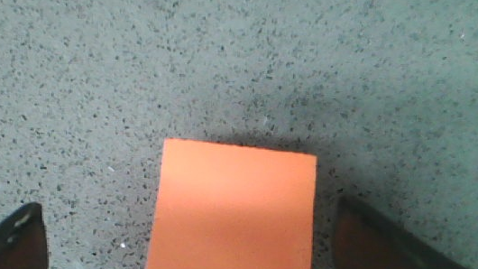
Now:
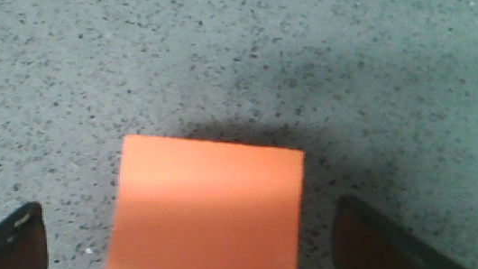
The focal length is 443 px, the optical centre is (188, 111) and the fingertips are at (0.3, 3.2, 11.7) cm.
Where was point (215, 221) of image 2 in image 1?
[242, 215]
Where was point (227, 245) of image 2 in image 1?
[252, 236]
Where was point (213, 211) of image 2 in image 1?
[239, 206]
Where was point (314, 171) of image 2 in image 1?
[324, 180]
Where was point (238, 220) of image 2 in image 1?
[261, 215]
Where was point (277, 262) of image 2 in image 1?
[295, 253]
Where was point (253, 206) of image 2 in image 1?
[274, 202]
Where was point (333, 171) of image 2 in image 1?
[341, 180]
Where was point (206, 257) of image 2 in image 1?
[234, 246]
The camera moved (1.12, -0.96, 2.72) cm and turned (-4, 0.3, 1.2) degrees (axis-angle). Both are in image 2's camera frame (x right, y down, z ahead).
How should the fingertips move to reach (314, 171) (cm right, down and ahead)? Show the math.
In image 1: (324, 180)
Lens distortion: small
Corrected for the turn = (324, 180) rotated by (4, -0.3, -1.2) degrees = (321, 146)
Parallax in y = 146 − 171 = -25 px
Pixels from centre = 146 − 111 = 35 px
Depth = (focal length × move down − pixels from centre × move ahead) ÷ parallax = (443 × (-0.96) − 35 × 2.72) ÷ (-25) = (-425.28 − 95.2) ÷ (-25) = -520.48 ÷ (-25) = 20.8 cm
Right of the camera = (x − centre x) × depth ÷ focal length = (314 − 188) × 20.8 ÷ 443 = 5.9 cm
Down from the camera = (y − centre y) × depth ÷ focal length = (171 − 111) × 20.8 ÷ 443 = 2.8 cm
From the fingertips = (right, down, depth) − fingertips = (5.9, 2.8, 20.8) − (0.3, 3.2, 11.7) = (5.6, -0.4, 9.1) cm
Between the fingers? no
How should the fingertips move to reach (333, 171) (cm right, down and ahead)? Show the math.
In image 1: (341, 180)
Lens distortion: small
Corrected for the turn = (341, 180) rotated by (4, -0.3, -1.2) degrees = (338, 145)
Parallax in y = 145 − 171 = -26 px
Pixels from centre = 145 − 111 = 34 px
Depth = (focal length × move down − pixels from centre × move ahead) ÷ parallax = (443 × (-0.96) − 34 × 2.72) ÷ (-26) = (-425.28 − 92.48) ÷ (-26) = -517.76 ÷ (-26) = 19.9 cm
Right of the camera = (x − centre x) × depth ÷ focal length = (333 − 188) × 19.9 ÷ 443 = 6.5 cm
Down from the camera = (y − centre y) × depth ÷ focal length = (171 − 111) × 19.9 ÷ 443 = 2.7 cm
From the fingertips = (right, down, depth) − fingertips = (6.5, 2.7, 19.9) − (0.3, 3.2, 11.7) = (6.2, -0.5, 8.2) cm
Between the fingers? no
